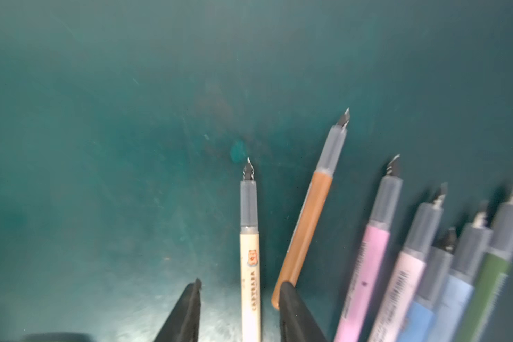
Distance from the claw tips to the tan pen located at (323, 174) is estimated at 8.6 cm.
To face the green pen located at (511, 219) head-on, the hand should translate 15.2 cm right and 0.2 cm up.
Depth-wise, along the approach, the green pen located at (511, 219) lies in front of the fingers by 4.0 cm.
